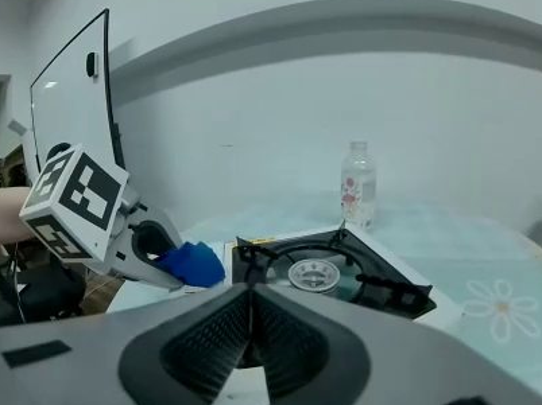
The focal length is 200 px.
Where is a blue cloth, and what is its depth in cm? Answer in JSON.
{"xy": [193, 264], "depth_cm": 22.4}
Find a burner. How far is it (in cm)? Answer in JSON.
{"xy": [313, 273], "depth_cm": 25.5}
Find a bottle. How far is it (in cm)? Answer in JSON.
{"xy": [357, 168], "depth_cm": 43.0}
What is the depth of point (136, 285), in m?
0.35
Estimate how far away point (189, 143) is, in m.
1.01
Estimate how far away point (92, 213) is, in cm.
13.8
